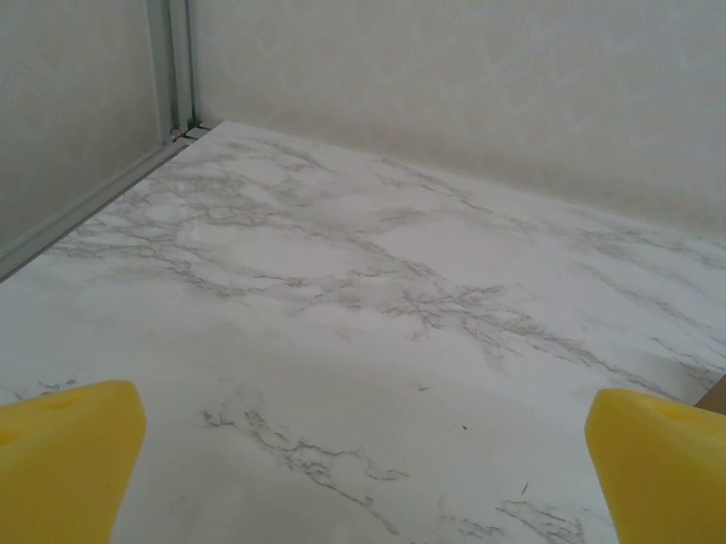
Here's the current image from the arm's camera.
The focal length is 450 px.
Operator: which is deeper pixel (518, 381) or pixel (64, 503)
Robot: pixel (518, 381)
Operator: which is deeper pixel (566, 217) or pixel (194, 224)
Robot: pixel (566, 217)
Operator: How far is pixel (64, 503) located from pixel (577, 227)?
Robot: 0.429 m
